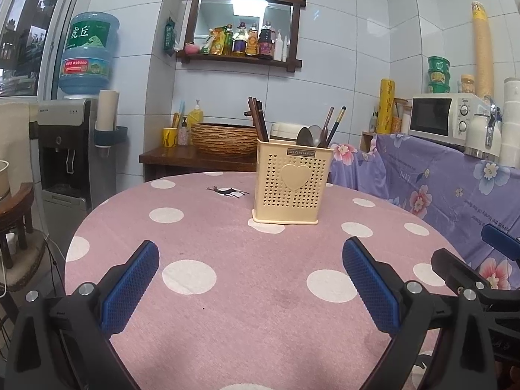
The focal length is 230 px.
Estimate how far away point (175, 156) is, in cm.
100.0
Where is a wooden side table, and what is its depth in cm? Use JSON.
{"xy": [197, 154], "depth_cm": 107.8}
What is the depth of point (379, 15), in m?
1.220
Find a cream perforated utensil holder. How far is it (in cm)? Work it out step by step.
Position in the image: (292, 182)
Endpoints: (256, 180), (325, 186)
Span in the image = sqrt((325 - 256)^2 + (186 - 180)^2) = 69 px
Physical span ≈ 13.4 cm
Depth = focal length * physical span / span in the image = 230 * 13.4 / 69 = 44.7 cm
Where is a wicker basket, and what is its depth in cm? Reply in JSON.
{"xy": [226, 138], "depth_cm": 99.5}
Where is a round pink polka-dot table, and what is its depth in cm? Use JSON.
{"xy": [250, 316], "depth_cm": 20.8}
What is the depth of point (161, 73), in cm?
109.0
